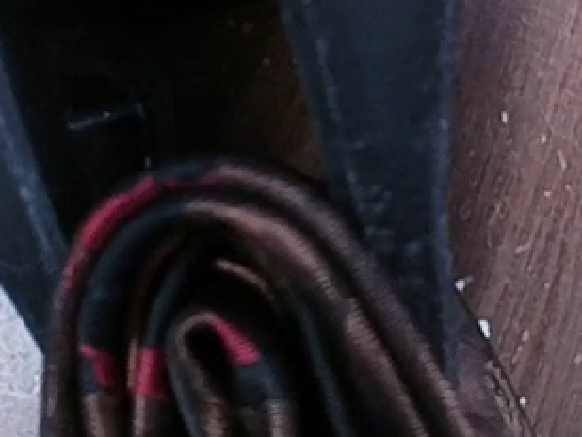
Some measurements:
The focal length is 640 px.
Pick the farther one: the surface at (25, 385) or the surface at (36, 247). The surface at (25, 385)
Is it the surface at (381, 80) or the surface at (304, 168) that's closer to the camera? The surface at (381, 80)
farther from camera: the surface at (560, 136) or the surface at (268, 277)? The surface at (560, 136)
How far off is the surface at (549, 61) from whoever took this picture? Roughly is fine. 127 millimetres
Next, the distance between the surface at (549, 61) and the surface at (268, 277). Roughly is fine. 99 millimetres
